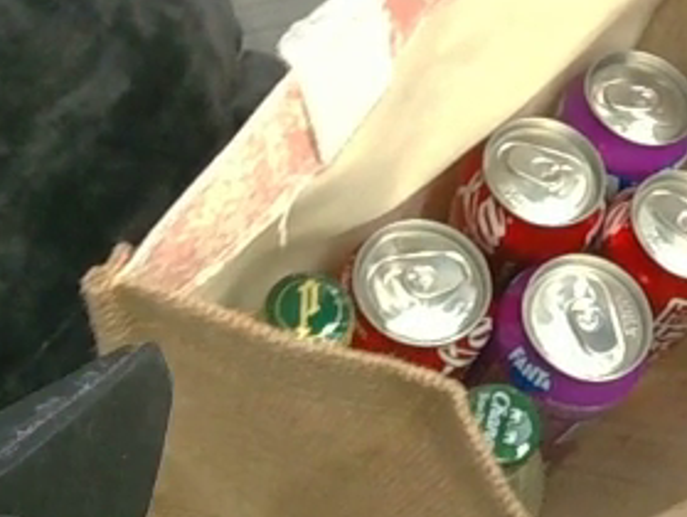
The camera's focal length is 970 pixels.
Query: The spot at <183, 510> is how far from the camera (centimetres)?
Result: 38.6 cm
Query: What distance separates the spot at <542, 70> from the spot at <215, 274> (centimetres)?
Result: 18.1 cm
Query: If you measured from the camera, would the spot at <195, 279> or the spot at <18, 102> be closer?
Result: the spot at <195, 279>
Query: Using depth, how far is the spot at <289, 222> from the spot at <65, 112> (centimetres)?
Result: 17.2 cm
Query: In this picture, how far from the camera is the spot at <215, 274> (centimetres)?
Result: 22.5 cm
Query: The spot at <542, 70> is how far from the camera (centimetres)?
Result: 35.5 cm
